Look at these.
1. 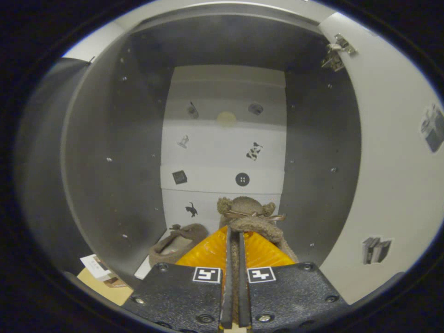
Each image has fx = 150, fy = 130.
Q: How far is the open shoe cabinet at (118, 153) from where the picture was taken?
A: Approx. 21.8 cm.
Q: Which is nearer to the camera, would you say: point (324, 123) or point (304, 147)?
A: Point (324, 123).
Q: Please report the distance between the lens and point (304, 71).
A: Approx. 24.4 cm.
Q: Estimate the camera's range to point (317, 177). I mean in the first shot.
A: Approx. 22.7 cm.
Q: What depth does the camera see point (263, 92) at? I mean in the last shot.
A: Approx. 38.1 cm.
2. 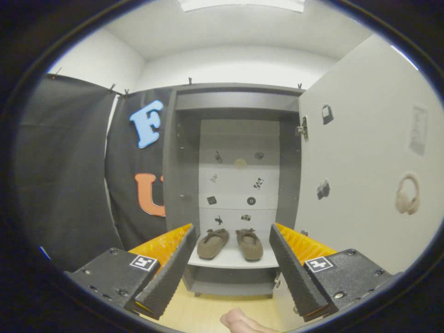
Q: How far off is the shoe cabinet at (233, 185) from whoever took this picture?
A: Approx. 63.8 cm.
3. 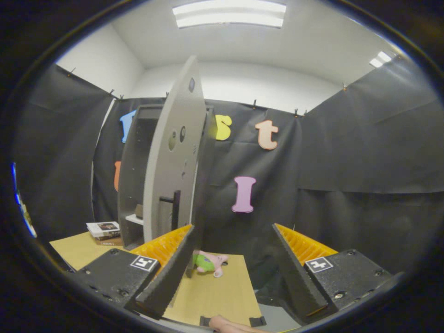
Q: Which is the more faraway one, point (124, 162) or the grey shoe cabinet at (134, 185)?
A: The grey shoe cabinet at (134, 185).
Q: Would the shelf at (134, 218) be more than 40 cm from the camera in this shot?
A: Yes.
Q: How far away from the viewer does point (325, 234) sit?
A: Approx. 67.2 cm.
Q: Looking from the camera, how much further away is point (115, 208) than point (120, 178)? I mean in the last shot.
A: Approx. 39.7 cm.
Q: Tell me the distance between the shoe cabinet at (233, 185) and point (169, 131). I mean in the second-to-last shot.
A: Approx. 38.0 cm.
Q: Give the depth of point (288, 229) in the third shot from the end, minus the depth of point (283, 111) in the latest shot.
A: -88.5 cm.
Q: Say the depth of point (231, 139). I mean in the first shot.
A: Approx. 39.1 cm.
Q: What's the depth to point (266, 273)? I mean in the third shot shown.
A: Approx. 101.6 cm.
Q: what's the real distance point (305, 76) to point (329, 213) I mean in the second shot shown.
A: Approx. 159.2 cm.
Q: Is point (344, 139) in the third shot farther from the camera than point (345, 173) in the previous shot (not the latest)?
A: Yes.
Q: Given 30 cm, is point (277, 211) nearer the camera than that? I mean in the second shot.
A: No.
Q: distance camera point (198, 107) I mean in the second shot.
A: Approx. 39.4 cm.
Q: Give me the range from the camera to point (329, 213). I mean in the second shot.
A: Approx. 21.7 cm.
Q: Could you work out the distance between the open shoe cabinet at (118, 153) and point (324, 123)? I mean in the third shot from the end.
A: Approx. 35.9 cm.
